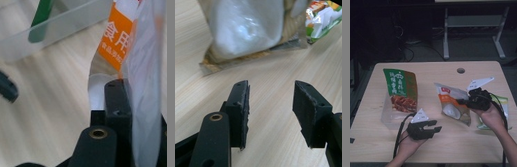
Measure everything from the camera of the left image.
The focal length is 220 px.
Pixel [91, 23] is how far from the camera?
(1) 185 millimeters
(2) 330 millimeters
Answer: 2
Pixel [136, 166] is how far from the camera?
(1) 74 millimeters
(2) 182 millimeters
(3) 116 millimeters
Answer: 1
Pixel [116, 142] is how far from the camera?
(1) 105 millimeters
(2) 166 millimeters
(3) 67 millimeters
(4) 43 millimeters
Answer: 3
Pixel [44, 51] is how far from the camera?
(1) 322 millimeters
(2) 900 millimeters
(3) 538 millimeters
(4) 193 millimeters
Answer: 1
Pixel [21, 143] is how far from the camera?
(1) 171 millimeters
(2) 254 millimeters
Answer: 2
